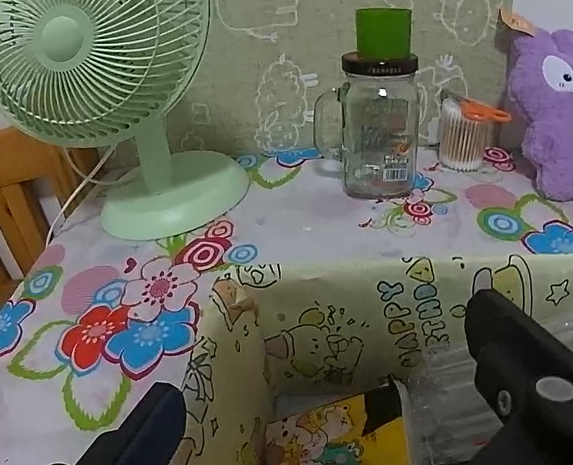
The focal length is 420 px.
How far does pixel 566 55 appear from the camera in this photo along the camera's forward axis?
379 millimetres

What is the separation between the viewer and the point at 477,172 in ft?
1.465

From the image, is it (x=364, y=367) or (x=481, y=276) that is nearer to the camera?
(x=481, y=276)

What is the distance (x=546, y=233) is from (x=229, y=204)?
1.020 feet

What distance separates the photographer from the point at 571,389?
5.5 cm

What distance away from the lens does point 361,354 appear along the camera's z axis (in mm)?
197

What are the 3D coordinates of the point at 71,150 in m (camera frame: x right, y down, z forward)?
(-0.290, -0.112, 0.508)

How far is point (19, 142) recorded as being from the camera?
1.654 feet

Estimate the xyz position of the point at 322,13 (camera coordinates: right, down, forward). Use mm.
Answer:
(33, -256, 445)

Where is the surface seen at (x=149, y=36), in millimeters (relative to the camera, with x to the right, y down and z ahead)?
(-103, -142, 273)

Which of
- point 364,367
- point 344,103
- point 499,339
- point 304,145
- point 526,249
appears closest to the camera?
point 499,339

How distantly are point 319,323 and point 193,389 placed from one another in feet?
0.244

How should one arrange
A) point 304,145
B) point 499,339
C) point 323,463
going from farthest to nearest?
point 304,145 → point 323,463 → point 499,339

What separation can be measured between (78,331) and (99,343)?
0.027 meters

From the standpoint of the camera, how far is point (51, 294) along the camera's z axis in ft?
1.137

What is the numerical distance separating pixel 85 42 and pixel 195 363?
0.808 feet

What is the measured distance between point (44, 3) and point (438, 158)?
0.443 metres

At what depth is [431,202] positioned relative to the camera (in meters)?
0.398

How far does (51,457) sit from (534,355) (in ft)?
0.891

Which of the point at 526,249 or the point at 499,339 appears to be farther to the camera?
the point at 526,249

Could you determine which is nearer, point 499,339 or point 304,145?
point 499,339

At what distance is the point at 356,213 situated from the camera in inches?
15.64

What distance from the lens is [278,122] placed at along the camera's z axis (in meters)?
0.523
